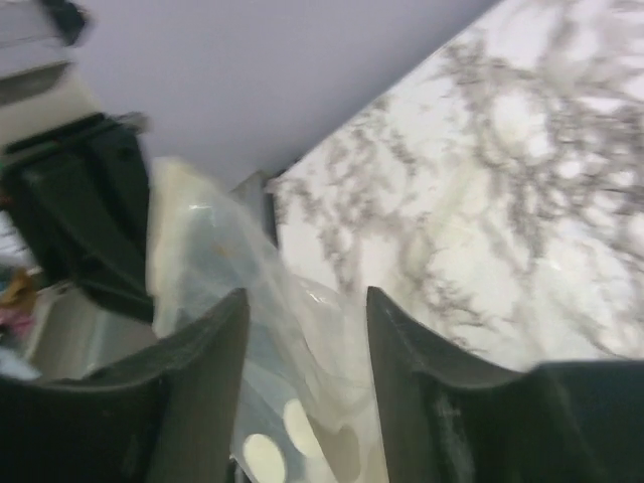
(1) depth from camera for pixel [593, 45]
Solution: 0.407 meters
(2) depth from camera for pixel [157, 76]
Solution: 0.593 meters
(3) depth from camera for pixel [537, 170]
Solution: 0.385 meters
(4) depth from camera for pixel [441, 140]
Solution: 0.486 meters
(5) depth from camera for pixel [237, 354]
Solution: 0.119 meters
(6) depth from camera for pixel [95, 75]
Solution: 0.579 meters
